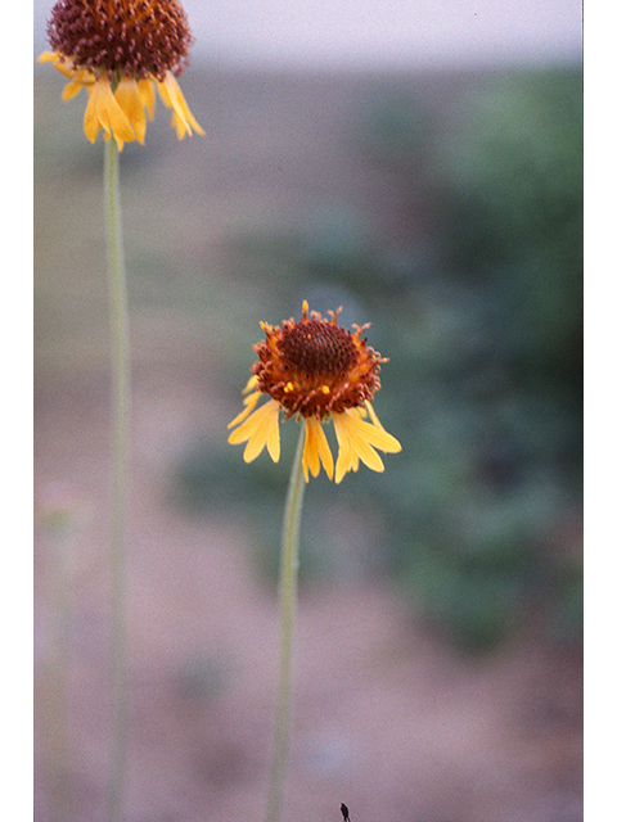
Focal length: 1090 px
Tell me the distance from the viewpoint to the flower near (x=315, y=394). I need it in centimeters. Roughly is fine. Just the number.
17
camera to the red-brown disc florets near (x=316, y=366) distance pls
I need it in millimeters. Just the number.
171
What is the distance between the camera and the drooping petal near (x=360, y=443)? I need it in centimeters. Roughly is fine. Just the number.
18
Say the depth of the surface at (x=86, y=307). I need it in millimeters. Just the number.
189
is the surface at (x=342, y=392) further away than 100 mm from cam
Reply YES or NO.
YES.
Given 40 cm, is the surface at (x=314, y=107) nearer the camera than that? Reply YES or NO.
YES.
